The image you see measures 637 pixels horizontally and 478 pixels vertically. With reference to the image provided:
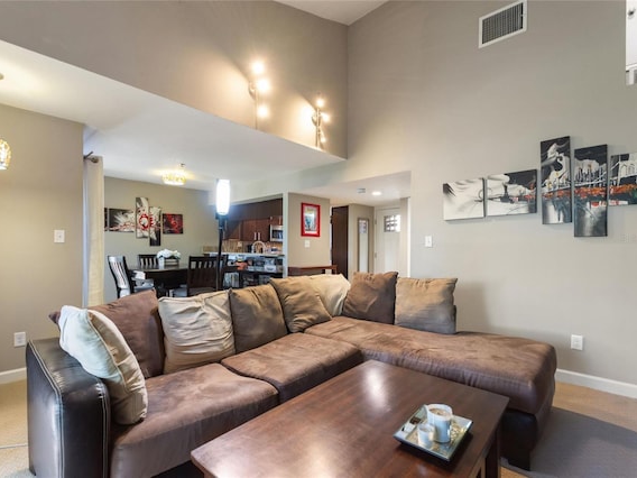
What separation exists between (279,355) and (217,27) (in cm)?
299

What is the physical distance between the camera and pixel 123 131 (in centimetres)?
319

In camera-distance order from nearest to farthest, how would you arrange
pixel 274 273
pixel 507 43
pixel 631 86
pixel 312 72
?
1. pixel 631 86
2. pixel 507 43
3. pixel 312 72
4. pixel 274 273

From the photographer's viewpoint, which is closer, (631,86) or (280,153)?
(631,86)

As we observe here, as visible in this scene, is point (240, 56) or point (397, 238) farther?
point (397, 238)

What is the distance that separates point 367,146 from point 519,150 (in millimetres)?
1778

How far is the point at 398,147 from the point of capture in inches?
153

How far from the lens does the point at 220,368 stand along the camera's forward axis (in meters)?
1.85

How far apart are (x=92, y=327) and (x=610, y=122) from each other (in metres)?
3.83

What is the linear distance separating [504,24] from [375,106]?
152 cm

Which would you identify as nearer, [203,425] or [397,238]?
[203,425]

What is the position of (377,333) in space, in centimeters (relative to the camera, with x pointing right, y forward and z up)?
(48, 257, -79)

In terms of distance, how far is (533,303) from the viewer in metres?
2.95

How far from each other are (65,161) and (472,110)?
4149 mm

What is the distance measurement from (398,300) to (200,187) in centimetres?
547

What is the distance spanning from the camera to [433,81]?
11.8 feet

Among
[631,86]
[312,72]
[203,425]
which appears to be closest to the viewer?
[203,425]

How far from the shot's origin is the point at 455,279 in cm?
281

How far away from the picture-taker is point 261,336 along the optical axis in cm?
232

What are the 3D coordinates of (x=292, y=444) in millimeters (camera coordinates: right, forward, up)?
(-97, 1088, -737)

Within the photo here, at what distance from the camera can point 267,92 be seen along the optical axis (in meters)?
3.34

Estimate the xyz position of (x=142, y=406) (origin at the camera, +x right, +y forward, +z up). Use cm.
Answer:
(-76, 127, -72)

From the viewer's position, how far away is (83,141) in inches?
126
